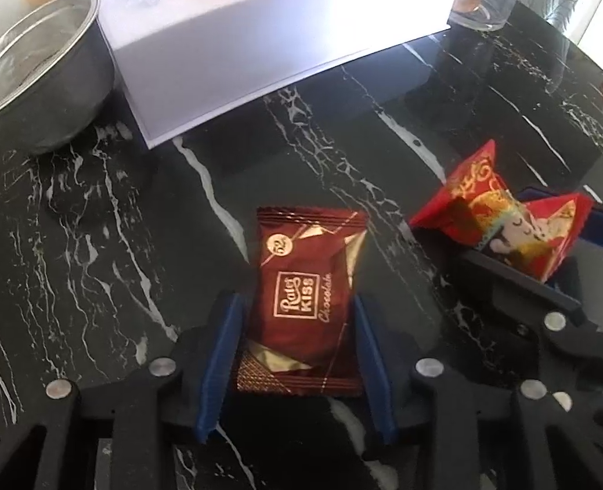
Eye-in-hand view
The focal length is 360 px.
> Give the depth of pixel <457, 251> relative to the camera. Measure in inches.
I'd say 5.6 in.
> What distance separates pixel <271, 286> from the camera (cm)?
12.4 cm, roughly.
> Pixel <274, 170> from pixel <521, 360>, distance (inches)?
Best guess: 5.4 in.
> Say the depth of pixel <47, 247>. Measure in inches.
It's about 5.4 in away.
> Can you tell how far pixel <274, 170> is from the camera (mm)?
About 156 mm from the camera.
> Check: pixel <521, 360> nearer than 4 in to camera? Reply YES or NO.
NO.
